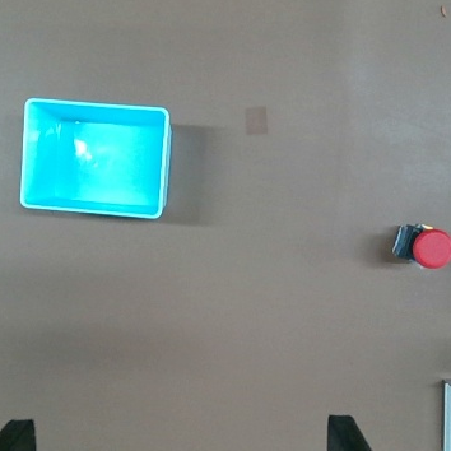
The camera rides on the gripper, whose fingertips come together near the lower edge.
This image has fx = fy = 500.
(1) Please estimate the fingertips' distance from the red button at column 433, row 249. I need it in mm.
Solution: 383 millimeters.
